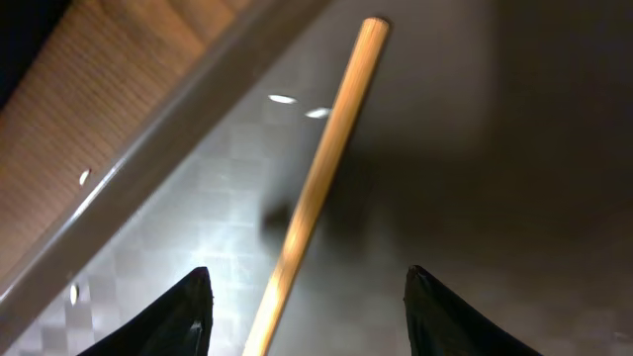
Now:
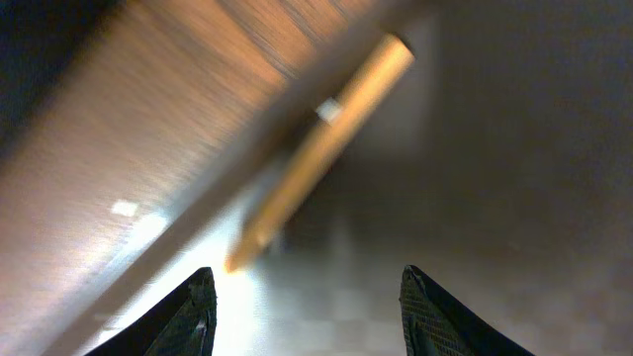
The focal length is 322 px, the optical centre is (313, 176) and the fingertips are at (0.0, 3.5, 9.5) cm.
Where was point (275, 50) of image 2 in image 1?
[205, 28]
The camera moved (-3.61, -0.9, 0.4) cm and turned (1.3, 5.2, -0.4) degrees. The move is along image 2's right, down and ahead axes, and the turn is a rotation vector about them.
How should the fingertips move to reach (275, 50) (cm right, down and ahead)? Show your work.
Same point in image 1: (205, 28)
Lens distortion: small
Corrected for the turn = (205, 28) rotated by (-1.3, -5.2, 0.4) degrees = (174, 31)
Shift in x = 174 - 275 = -101 px
Pixels from centre = 174 - 313 = -139 px
Depth = (focal length × move right - pixels from centre × move ahead) / shift = (322 × (-3.61) - (-139) × 0.4) / (-101) = (-1162.42 - (-55.6)) / (-101) = -1106.82 / (-101) = 11.0 cm
Right of the camera = (x - centre x) × depth / focal length = (275 - 313) × 11.0 / 322 = -1.3 cm
Down from the camera = (y - centre y) × depth / focal length = (50 - 176) × 11.0 / 322 = -4.3 cm
Offset = (right, down, depth) - fingertips = (-1.3, -4.3, 11.0) - (0.0, 3.5, 9.5) = (-1.3, -7.8, 1.5) cm
Is that point where the fingertips would close? no
